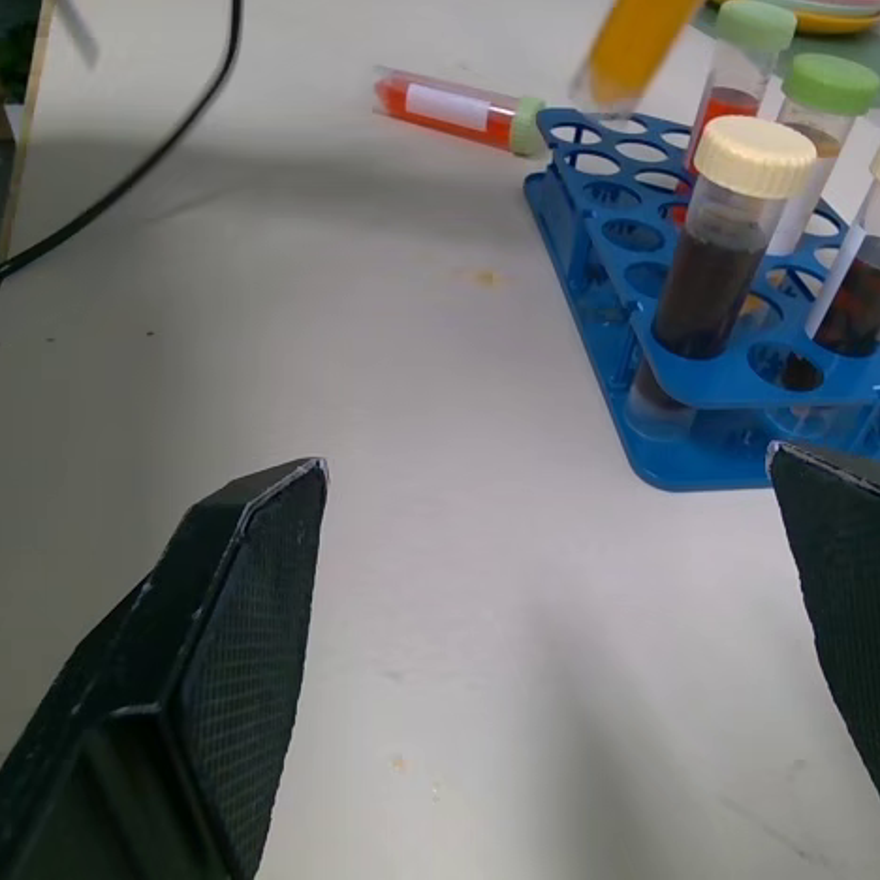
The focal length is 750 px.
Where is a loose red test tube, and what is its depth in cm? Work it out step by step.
Location: (452, 108)
Edge pixels: (455, 134), (465, 87)
Size in the image = sqrt((465 - 455)**2 + (134 - 87)**2) = 48 px
Real size ~ 2.8 cm
Depth = focal length * real size / size in the image = 750 * 2.8 / 48 = 43.8 cm
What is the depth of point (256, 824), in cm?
7.0
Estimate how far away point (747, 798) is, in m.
0.193
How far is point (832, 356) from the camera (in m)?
0.271
